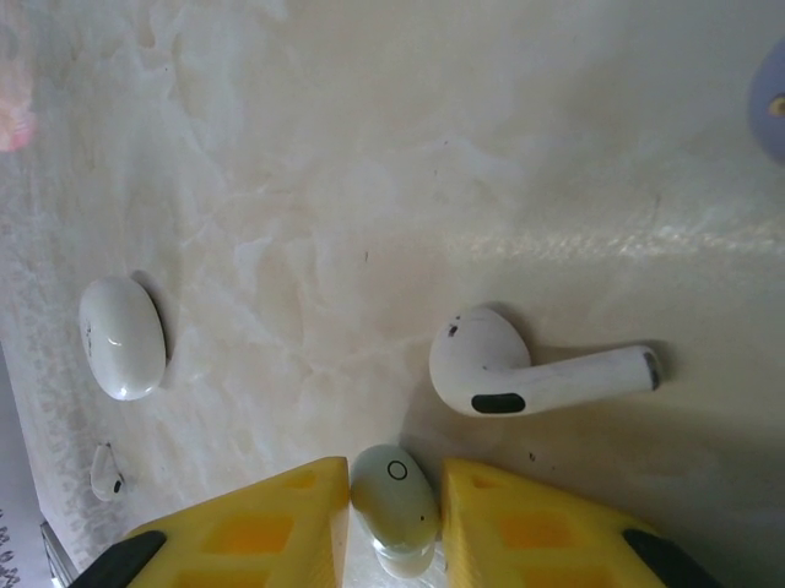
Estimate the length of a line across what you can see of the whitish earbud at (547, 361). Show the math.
Actual span ~ 3.2 cm
Edges: (429, 361), (656, 361)
Span in pixels = 656 - 429 = 227 px
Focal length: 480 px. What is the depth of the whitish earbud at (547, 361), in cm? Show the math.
Depth = focal length * actual span / span in pixels = 480 * 3.2 / 227 = 6.8 cm
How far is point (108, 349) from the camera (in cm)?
17.4
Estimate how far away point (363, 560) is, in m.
0.121
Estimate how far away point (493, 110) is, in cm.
7.3
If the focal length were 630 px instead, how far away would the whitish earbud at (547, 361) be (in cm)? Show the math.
Depth = focal length * actual span / span in pixels = 630 * 3.2 / 227 = 8.9 cm
